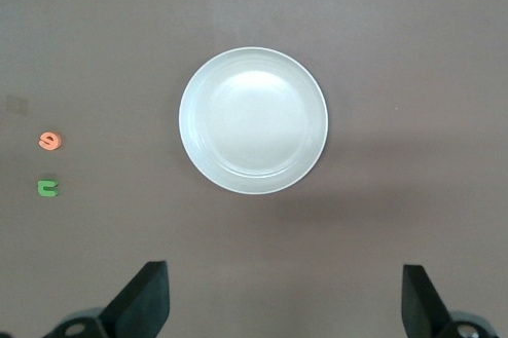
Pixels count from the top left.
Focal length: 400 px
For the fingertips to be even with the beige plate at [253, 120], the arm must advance 39.2 centimetres.
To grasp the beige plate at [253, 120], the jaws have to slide left.
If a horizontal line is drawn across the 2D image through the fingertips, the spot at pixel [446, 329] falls below it.
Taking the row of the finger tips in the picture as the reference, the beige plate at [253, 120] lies above it.
